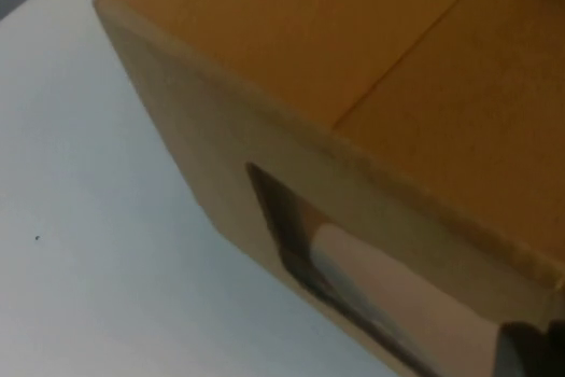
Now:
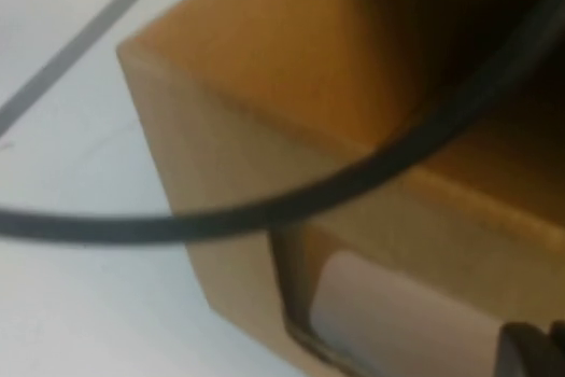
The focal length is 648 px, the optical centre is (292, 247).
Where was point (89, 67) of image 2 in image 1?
out of view
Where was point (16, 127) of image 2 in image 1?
out of view
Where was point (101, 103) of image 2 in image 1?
out of view
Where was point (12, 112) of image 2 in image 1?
out of view
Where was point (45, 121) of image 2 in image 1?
out of view
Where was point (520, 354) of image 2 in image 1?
on the gripper
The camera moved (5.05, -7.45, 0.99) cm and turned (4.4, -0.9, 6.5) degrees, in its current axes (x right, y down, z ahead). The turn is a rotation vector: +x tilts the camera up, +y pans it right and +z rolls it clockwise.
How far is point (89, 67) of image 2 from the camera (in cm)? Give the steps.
In image 1: out of view, so can't triangulate
Depth: about 61.9 cm
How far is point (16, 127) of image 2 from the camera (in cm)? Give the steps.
In image 1: out of view, so can't triangulate
Depth: about 57.3 cm
